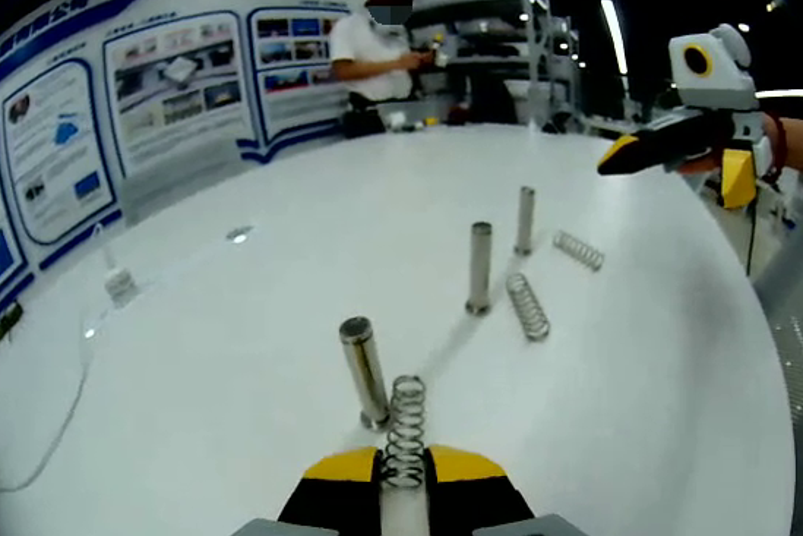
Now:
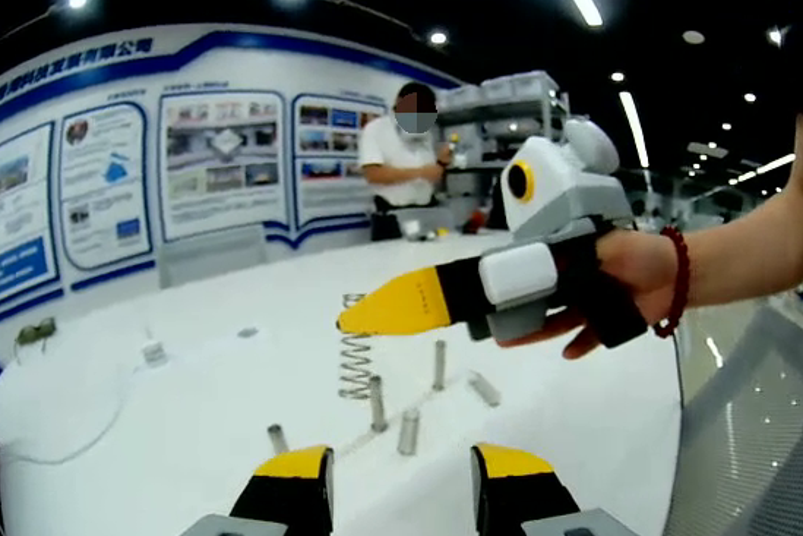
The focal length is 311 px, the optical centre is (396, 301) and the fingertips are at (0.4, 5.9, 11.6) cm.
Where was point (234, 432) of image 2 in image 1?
[238, 349]
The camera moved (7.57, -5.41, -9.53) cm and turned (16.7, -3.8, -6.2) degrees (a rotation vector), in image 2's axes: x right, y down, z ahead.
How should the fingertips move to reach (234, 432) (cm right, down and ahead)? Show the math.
Same point in image 1: (238, 349)
Lens distortion: too large to triangulate
Estimated depth ≈ 26.3 cm
Right of the camera ≈ -16.3 cm
Down from the camera ≈ 13.2 cm
From the fingertips = (right, down, depth) - fingertips = (-16.3, 13.2, 26.3) - (0.4, 5.9, 11.6) = (-16.7, 7.3, 14.7) cm
Would closing now pinch that exact spot? no
